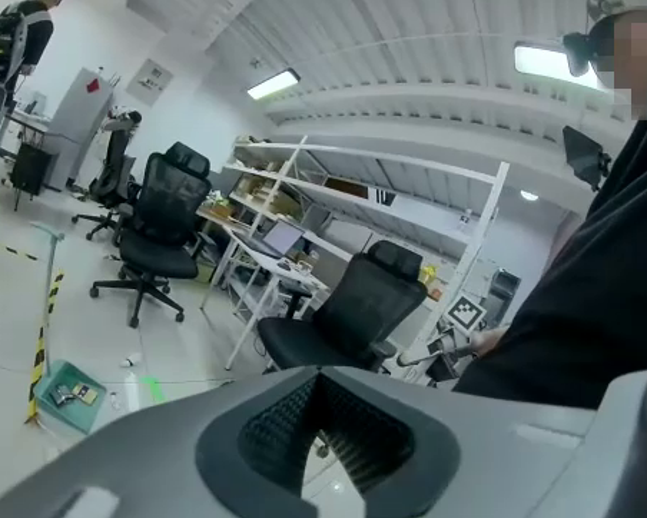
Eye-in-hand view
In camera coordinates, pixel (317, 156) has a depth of 2.44 m.
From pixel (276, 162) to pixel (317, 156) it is 0.97 m.
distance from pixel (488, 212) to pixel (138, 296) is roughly 2.20 m
